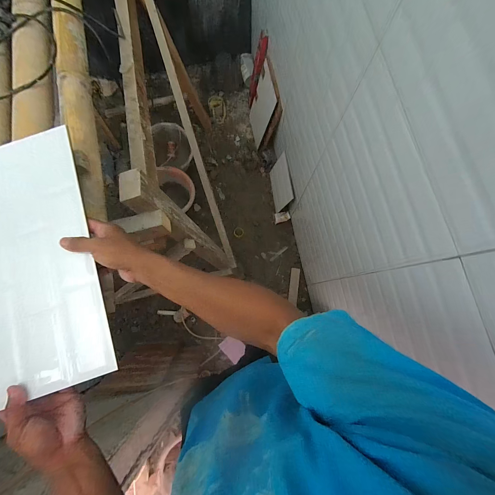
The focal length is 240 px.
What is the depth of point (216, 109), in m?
1.483
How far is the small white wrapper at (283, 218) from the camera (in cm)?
137.3
